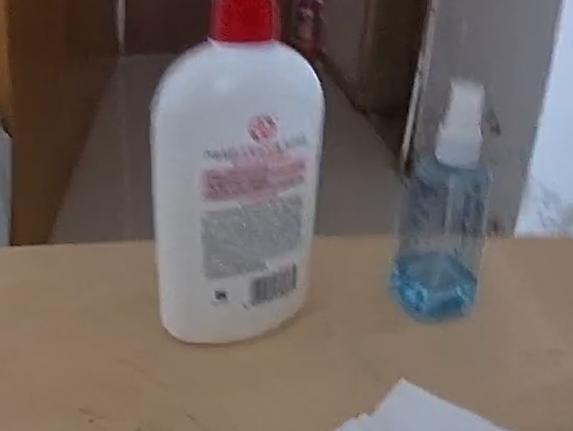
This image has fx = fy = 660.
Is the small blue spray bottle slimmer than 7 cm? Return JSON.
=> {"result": true}
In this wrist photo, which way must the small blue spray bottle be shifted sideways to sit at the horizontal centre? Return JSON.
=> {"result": "left"}
